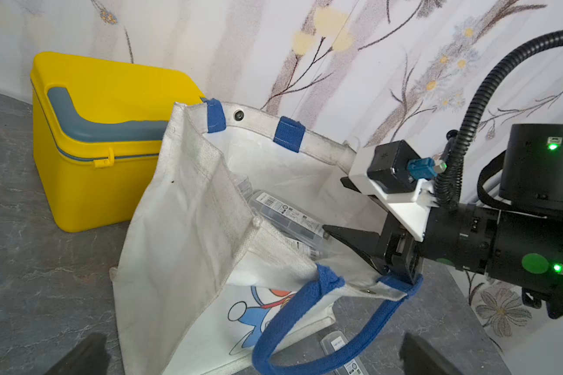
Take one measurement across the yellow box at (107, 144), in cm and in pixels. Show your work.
Actual size ≈ 20.1 cm
Opposite edges: (95, 226), (120, 62)
Apparent size = sqrt((120 - 95)^2 + (226 - 62)^2) = 166 px
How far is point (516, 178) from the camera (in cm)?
21.3
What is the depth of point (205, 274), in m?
0.219
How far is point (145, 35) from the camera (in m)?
0.469
